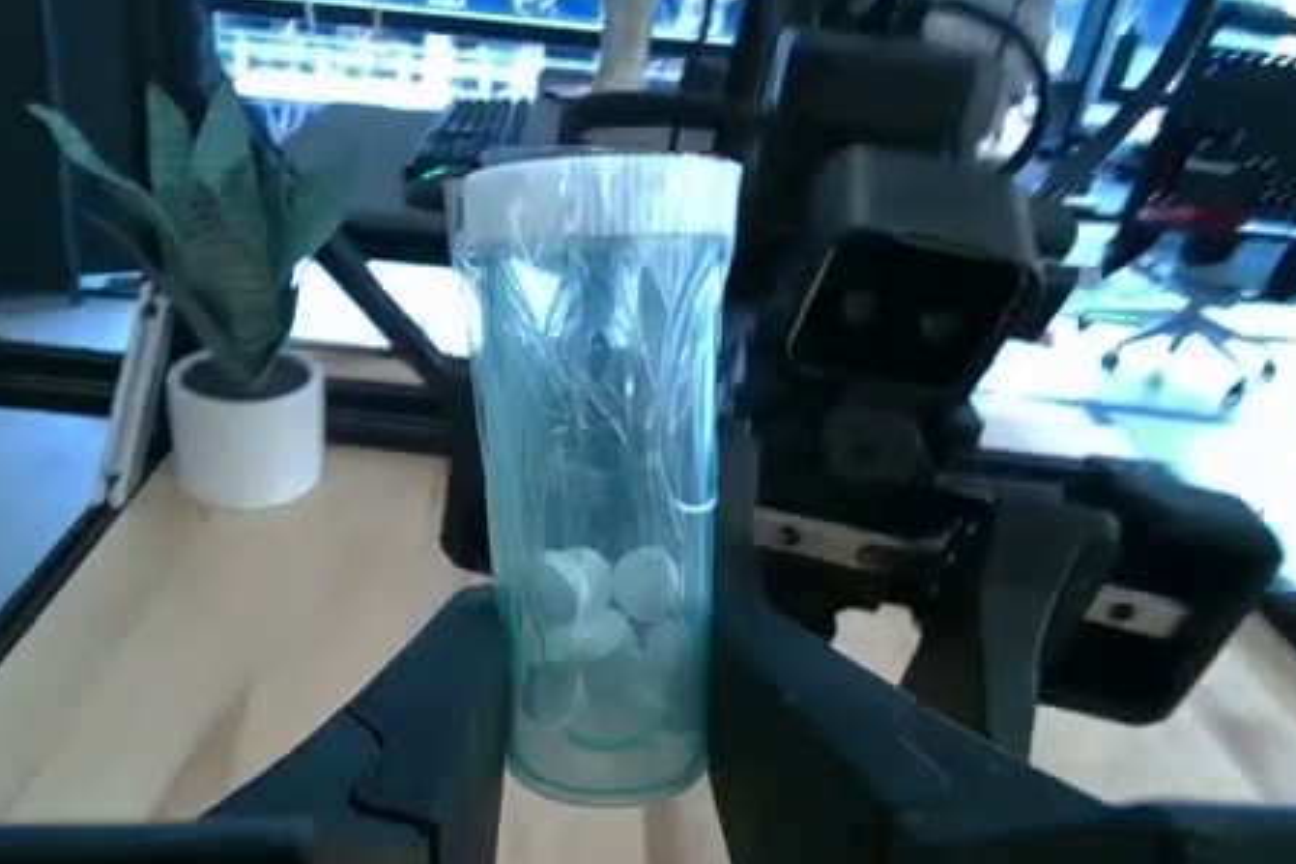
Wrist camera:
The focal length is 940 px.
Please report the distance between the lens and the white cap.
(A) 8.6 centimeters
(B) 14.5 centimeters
(A)

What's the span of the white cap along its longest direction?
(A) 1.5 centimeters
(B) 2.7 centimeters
(B)

